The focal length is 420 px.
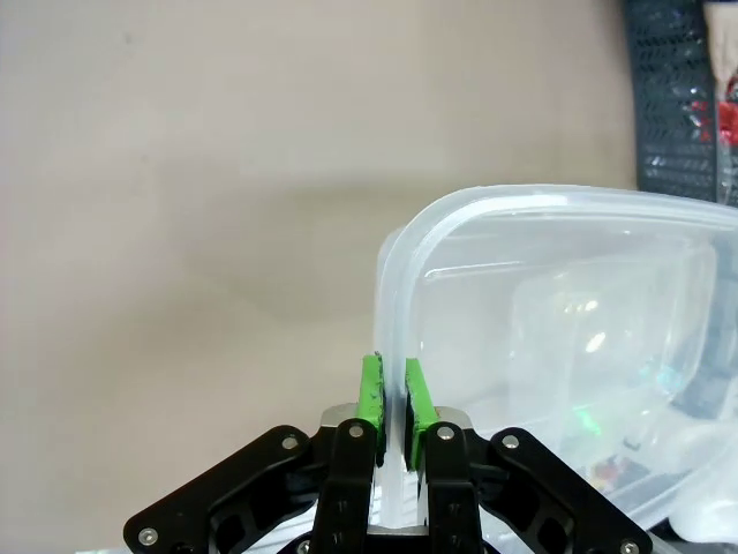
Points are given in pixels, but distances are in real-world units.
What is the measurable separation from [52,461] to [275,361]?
226mm

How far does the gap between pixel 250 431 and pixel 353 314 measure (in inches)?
5.23

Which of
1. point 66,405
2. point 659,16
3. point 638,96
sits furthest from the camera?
point 638,96

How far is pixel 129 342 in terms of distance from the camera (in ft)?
0.903

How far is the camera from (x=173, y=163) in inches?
10.32

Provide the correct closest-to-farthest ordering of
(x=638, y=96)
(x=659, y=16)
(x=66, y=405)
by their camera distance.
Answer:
1. (x=66, y=405)
2. (x=659, y=16)
3. (x=638, y=96)

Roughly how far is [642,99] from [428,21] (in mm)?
309

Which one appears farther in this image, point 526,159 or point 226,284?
point 526,159

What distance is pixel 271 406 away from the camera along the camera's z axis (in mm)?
332

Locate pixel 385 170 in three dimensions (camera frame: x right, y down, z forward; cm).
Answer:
(1.3, -9.0, 32.6)

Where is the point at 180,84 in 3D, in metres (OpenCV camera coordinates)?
(-0.132, -0.139, 0.250)

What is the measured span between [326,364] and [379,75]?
0.240 meters

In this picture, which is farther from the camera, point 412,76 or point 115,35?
point 412,76

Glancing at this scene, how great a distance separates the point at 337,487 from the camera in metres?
0.085

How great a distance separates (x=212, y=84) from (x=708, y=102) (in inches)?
19.46

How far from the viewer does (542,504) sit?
0.085 m

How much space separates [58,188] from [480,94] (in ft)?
1.162

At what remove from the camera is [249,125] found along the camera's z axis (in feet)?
0.909

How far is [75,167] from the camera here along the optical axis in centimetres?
23.3

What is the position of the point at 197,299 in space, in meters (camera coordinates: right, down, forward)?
(-0.126, 0.012, 0.290)

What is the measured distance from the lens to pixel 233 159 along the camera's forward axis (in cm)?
27.8

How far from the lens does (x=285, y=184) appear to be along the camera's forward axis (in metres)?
0.297
